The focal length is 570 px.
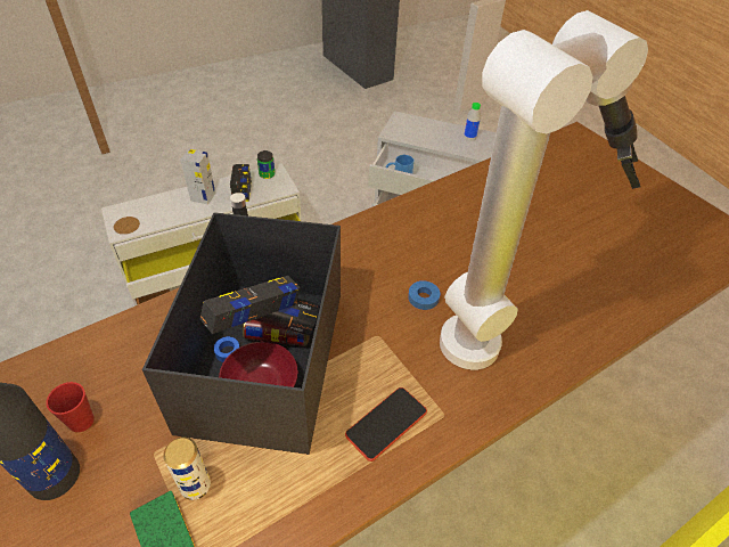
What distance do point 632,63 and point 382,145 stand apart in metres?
1.401

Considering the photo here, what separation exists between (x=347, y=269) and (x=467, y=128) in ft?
3.446

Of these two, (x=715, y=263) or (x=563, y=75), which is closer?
(x=563, y=75)

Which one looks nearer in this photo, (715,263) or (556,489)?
(715,263)

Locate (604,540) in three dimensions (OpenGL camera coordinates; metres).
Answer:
(0.739, -0.825, -1.786)

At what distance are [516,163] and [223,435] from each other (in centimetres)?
68.3

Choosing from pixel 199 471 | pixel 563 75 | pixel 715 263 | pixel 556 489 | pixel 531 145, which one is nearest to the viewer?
pixel 563 75

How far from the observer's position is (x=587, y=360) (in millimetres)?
1199

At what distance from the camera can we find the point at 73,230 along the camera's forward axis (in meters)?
2.638

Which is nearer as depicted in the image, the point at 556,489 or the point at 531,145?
the point at 531,145

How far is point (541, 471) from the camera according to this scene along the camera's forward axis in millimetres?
1930

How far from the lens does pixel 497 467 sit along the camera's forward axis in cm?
193.1

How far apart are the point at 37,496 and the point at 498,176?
921 mm

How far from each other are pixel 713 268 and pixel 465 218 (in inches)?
23.53

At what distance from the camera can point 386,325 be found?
1.243 m

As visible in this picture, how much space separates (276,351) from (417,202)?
60.9cm

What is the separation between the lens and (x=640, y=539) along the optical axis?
1.793 metres

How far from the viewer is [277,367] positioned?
3.746 ft

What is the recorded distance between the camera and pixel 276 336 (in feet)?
3.813

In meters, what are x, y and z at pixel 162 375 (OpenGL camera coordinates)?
(-0.321, -0.162, -0.893)

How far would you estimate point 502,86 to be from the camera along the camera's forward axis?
0.749 meters

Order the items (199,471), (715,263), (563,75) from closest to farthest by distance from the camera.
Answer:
(563,75) < (199,471) < (715,263)

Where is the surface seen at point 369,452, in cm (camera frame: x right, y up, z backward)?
(0.8, -32.5, -103.3)
